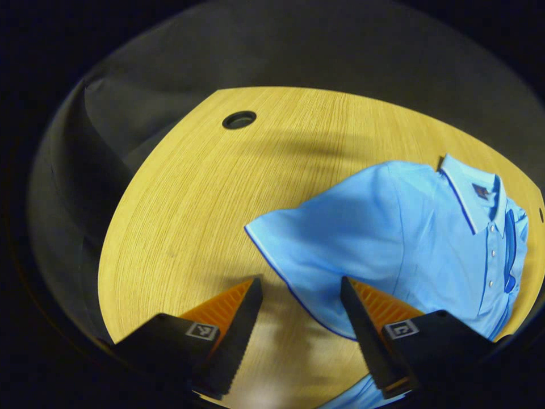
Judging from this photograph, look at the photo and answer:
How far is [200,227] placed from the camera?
0.177 metres

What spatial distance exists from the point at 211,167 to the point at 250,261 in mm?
135

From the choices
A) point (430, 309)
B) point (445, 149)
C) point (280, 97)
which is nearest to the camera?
point (430, 309)

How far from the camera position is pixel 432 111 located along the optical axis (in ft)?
0.649

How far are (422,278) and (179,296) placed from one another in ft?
0.778

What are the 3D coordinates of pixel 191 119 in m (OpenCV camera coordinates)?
(-0.160, -0.181, 0.286)

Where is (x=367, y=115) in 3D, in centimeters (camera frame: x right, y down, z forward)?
(14.0, -16.0, 22.2)

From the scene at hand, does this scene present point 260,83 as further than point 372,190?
Yes

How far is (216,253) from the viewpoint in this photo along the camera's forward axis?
162 millimetres

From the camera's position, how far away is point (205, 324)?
0.071 metres

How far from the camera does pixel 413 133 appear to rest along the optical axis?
0.195 meters

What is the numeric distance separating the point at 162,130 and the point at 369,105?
16.70 inches

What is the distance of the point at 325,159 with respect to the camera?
19.3cm

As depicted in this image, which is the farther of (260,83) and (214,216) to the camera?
(260,83)

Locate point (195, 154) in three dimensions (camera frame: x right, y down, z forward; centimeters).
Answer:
(-11.0, -7.9, 23.1)

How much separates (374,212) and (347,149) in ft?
0.318

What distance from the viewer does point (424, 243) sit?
0.401ft

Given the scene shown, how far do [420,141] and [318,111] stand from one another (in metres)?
0.167

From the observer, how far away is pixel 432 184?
0.470ft

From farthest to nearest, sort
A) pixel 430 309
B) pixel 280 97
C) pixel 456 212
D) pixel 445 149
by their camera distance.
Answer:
pixel 280 97 → pixel 445 149 → pixel 456 212 → pixel 430 309

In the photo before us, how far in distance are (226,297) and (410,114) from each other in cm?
39.3

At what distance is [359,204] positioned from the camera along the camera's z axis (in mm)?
158

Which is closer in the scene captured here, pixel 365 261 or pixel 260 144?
pixel 365 261
